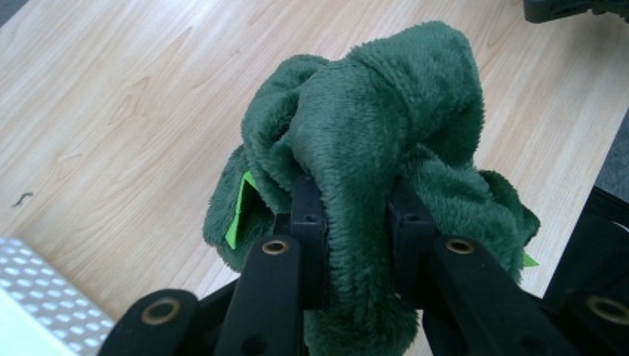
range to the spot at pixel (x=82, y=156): 30.3 cm
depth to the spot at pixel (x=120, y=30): 34.1 cm
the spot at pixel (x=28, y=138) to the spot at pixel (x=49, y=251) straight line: 11.7 cm
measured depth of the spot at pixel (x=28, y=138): 31.2 cm
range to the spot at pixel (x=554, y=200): 26.7 cm
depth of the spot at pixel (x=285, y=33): 32.7 cm
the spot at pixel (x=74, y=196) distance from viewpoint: 29.2 cm
